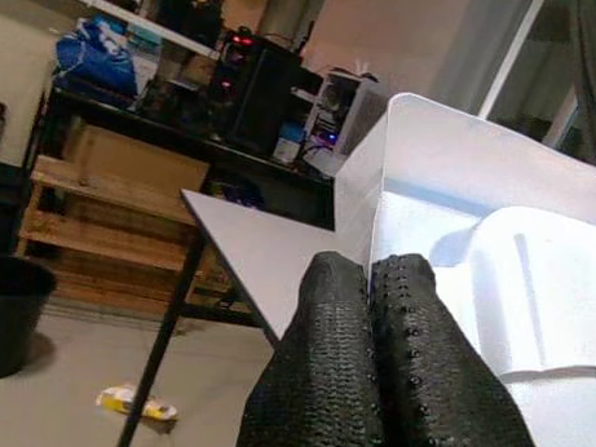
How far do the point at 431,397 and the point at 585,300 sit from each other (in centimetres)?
8.8

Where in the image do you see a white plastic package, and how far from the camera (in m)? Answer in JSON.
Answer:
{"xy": [559, 318], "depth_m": 0.119}

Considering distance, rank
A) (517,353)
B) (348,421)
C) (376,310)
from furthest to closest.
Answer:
(517,353) > (376,310) > (348,421)

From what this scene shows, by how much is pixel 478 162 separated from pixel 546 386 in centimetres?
5.8

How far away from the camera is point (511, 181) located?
0.142 meters

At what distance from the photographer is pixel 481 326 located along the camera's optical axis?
118mm

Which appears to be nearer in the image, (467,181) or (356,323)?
(356,323)

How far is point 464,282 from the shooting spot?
0.125 meters

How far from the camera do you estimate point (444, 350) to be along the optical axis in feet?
0.210

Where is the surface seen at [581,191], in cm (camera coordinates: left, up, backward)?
(-8.2, 0.9, -14.8)

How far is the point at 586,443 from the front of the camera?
11.1 centimetres

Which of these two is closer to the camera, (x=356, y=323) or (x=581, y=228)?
(x=356, y=323)

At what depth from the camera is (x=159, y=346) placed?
3.226ft

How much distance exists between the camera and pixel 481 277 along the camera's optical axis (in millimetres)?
124

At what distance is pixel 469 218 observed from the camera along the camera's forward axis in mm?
143

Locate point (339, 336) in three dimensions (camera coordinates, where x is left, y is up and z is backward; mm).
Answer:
(-5, -14, -66)

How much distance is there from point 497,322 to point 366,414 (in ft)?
0.232

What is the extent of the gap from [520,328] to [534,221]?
32 mm
